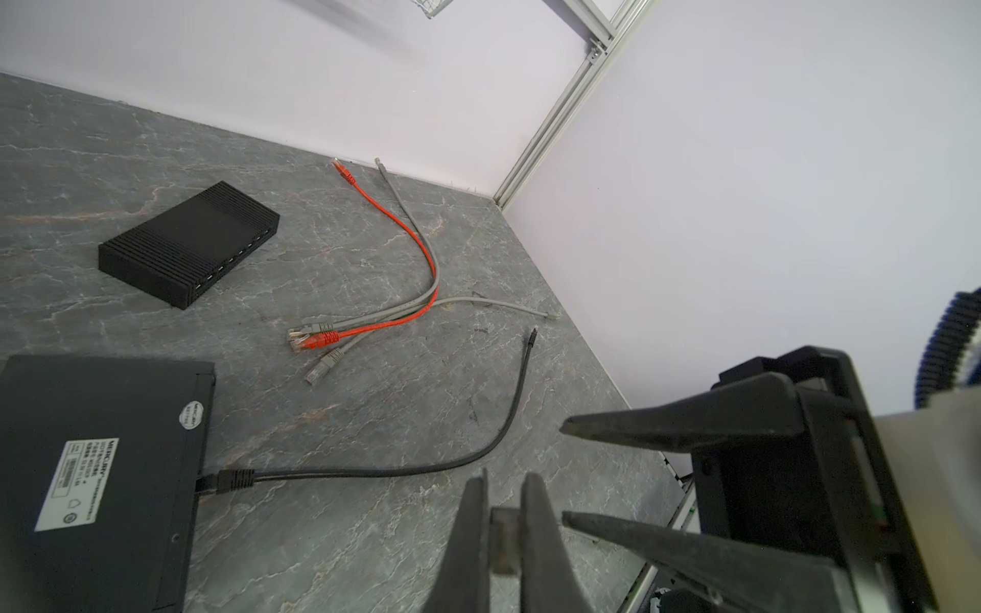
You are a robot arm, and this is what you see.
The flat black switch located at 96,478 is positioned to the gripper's left.
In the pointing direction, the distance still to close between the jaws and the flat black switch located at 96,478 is 8.1 cm.
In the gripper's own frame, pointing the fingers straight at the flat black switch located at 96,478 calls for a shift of 23.6 cm left and 9.2 cm down.
